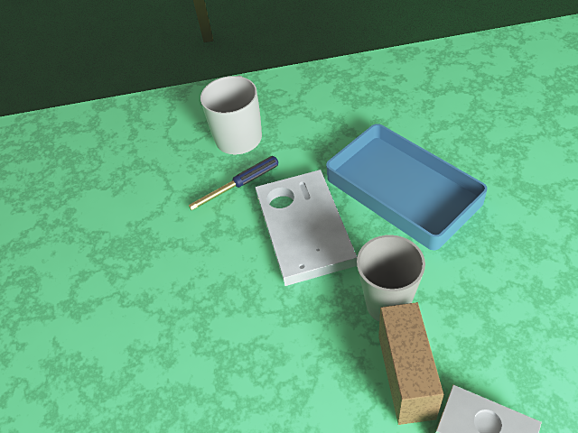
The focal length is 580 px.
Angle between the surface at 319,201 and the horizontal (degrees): 0
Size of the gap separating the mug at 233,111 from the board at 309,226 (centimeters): 8.9
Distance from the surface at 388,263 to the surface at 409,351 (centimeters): 12.8
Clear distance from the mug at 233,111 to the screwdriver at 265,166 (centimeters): 4.0
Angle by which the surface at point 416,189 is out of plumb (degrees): 90
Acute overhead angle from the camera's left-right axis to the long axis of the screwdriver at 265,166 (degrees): 34
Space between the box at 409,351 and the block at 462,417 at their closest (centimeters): 0.4
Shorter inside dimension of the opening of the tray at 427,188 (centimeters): 11.0
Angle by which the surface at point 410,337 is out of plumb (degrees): 90
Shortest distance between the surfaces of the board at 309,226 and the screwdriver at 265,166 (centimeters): 2.4
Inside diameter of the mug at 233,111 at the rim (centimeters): 8.0
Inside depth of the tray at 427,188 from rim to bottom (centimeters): 2.6
